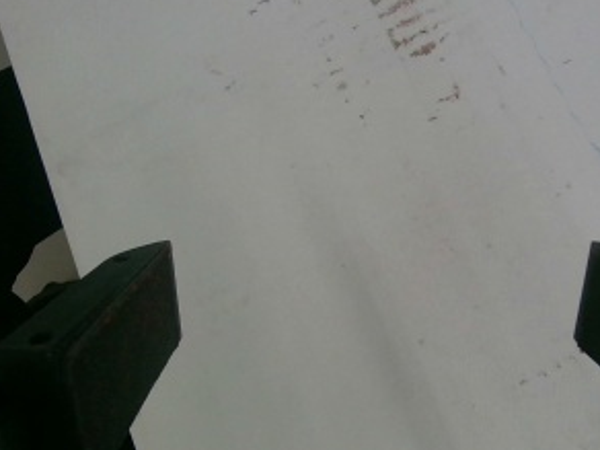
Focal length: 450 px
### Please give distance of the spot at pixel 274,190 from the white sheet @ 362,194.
Around 51 mm.

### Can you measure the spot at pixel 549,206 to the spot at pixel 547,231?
Around 14 mm.

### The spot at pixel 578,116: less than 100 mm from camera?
no

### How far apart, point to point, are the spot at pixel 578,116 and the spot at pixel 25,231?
That's roughly 526 mm.

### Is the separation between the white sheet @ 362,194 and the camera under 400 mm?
yes

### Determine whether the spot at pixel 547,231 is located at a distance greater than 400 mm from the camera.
no

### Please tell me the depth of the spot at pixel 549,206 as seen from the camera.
It's about 241 mm away.

